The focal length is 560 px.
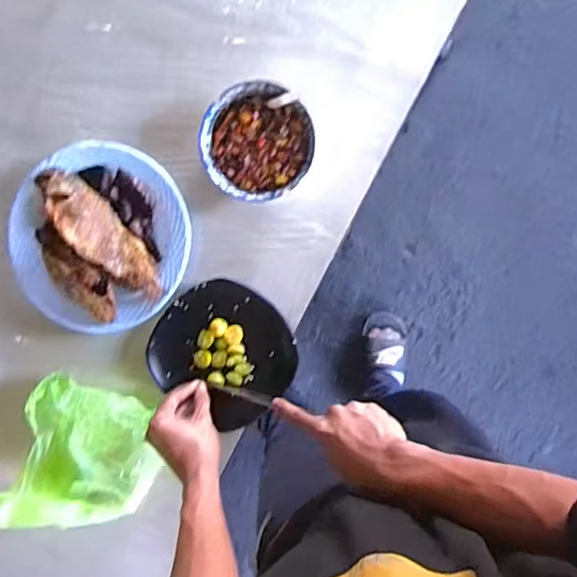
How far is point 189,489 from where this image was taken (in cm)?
65.1

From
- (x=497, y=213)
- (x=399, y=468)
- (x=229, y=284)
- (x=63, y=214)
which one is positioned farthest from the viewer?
(x=497, y=213)

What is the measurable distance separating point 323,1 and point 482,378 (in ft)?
3.36

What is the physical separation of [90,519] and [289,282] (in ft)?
1.39

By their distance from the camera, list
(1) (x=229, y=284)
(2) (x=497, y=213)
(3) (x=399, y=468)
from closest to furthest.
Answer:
(3) (x=399, y=468), (1) (x=229, y=284), (2) (x=497, y=213)

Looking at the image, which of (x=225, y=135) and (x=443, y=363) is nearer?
(x=225, y=135)

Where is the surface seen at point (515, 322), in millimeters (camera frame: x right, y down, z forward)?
(586, 88, 1439)

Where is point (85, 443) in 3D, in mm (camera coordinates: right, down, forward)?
(-272, 208, 749)

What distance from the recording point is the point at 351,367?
1440 millimetres

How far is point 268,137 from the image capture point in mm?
728

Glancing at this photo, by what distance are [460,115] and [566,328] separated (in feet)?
2.01

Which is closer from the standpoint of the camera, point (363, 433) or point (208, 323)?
point (363, 433)

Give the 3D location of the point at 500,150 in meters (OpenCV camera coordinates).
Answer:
(0.536, -0.348, 1.408)

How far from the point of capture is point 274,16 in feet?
2.58

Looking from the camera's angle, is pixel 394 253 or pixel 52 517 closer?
pixel 52 517

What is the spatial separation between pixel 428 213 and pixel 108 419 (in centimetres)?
97.9

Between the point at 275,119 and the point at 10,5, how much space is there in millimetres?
410

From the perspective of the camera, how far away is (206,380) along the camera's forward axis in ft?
2.55

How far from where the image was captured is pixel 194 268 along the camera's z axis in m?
0.77

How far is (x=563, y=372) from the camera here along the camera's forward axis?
1.44m

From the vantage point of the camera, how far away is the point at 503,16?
4.571 ft

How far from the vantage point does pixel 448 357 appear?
143.9cm

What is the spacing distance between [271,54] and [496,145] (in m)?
0.83
